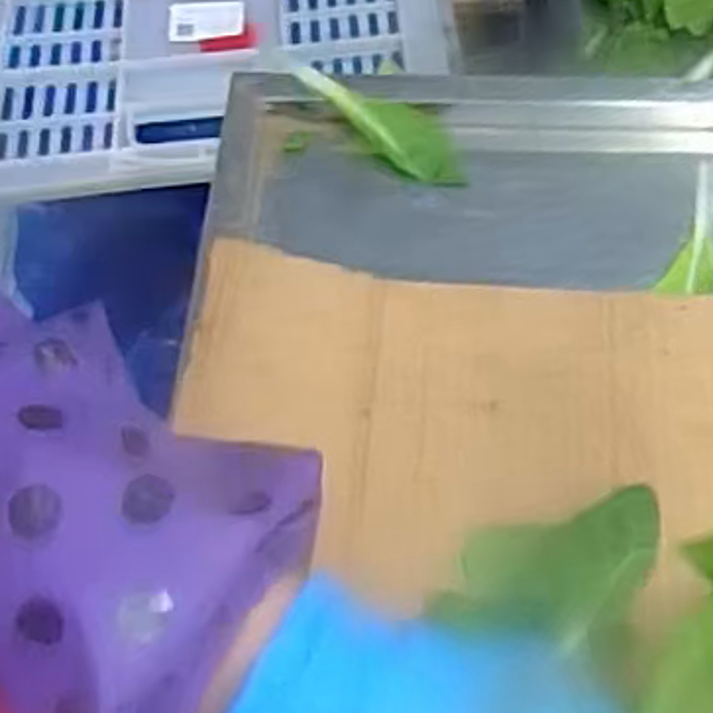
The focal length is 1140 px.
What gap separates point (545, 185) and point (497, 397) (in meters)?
0.128

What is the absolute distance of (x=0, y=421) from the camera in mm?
316

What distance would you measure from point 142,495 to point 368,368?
211 mm

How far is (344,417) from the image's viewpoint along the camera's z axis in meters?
0.503

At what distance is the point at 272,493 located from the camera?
322mm

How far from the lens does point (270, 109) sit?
0.584m

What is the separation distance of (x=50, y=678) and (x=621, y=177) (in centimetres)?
38.2

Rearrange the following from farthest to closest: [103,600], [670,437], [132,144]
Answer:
[132,144] → [670,437] → [103,600]

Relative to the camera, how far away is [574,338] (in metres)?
0.515

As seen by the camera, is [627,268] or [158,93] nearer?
[627,268]

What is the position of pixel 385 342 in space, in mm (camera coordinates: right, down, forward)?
(13, -7, 512)

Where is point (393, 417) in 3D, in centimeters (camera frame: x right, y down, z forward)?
(1.7, 2.5, 50.5)

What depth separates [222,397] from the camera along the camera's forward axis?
49.4 centimetres

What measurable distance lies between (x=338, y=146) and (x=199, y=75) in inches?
12.24

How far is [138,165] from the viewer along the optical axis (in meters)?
0.819

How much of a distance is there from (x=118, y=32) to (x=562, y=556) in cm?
61.0

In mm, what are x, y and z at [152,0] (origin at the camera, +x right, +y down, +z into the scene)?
(-166, -289, 915)

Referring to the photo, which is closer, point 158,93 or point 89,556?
point 89,556

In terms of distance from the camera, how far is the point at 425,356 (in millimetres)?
512

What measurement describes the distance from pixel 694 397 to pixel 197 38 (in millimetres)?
557

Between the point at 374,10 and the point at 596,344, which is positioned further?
the point at 374,10

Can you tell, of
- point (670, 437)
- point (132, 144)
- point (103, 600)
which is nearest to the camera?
point (103, 600)

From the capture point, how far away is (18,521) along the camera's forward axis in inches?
12.06
